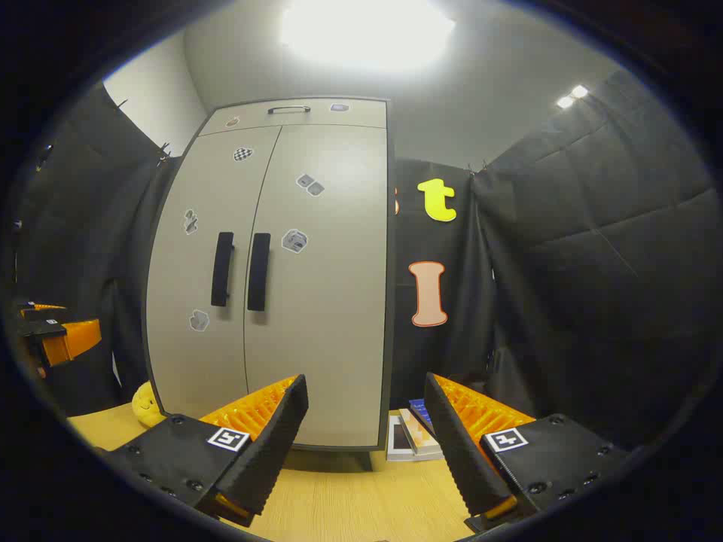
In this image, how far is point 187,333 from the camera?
14.91 inches

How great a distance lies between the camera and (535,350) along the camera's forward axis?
65.4cm

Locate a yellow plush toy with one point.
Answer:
(144, 402)

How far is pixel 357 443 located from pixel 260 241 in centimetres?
47.8

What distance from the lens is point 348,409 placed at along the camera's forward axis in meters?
0.382

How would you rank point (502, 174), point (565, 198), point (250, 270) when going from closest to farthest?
point (250, 270), point (565, 198), point (502, 174)

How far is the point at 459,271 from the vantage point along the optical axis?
3.409ft

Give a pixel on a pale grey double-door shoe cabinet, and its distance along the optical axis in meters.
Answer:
(291, 301), 0.404 meters

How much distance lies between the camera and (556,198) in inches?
23.35

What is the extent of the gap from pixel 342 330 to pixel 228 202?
36.5 cm

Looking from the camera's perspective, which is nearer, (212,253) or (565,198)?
(212,253)

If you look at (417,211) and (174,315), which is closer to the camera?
(174,315)

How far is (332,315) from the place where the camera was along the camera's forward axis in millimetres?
406

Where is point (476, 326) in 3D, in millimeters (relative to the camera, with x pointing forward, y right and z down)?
(924, 489, 266)

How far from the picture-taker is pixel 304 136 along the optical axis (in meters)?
0.466

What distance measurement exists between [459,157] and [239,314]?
1369 millimetres

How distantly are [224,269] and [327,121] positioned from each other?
0.449 meters

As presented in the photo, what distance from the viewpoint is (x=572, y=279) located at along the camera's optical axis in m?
0.544

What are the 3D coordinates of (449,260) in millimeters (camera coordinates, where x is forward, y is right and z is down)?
(1045, 401, -54)
